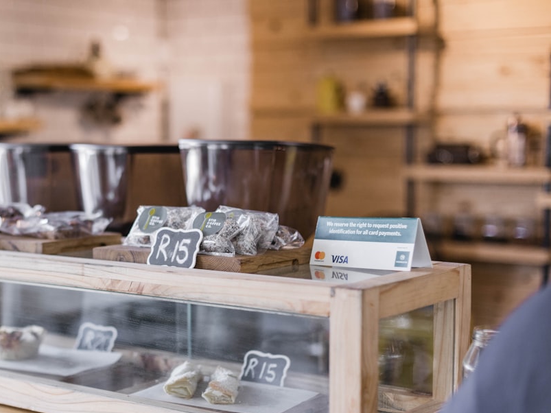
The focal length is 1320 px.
1. Next: the surface at (168, 276) or the white parchment paper near (50, 361), which is closer to the camera?
A: the surface at (168, 276)
B: the white parchment paper near (50, 361)
A
2. How much distance separates the camera from the wooden display case?
A: 3.6 feet
B: 6.3 feet
B
3. How far is the wooden serving tray near (213, 260) located from the white parchment paper near (50, 361)?
A: 0.9 feet
B: 2.2 feet
C: 1.4 feet
D: 0.6 feet
C
4. Which is closer to where the photo was taken from, the wooden serving tray near (213, 260) or the surface at (79, 322)?
A: the surface at (79, 322)
B: the wooden serving tray near (213, 260)
B
5. Estimate the distance between the camera and the surface at (212, 239).
A: 6.1 feet
B: 4.0 feet
A
6. Report the depth value at the surface at (427, 326).
A: 2.9 feet
B: 6.1 feet
B
